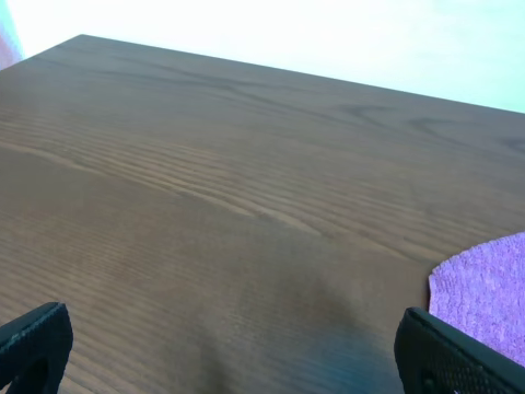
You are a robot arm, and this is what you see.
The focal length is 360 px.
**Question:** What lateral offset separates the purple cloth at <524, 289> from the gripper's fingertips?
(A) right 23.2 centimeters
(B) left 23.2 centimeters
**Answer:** (A)

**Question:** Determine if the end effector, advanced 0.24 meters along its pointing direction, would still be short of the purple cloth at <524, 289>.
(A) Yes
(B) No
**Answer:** (B)

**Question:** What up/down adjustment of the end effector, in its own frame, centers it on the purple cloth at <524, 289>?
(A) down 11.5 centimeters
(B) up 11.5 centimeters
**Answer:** (A)

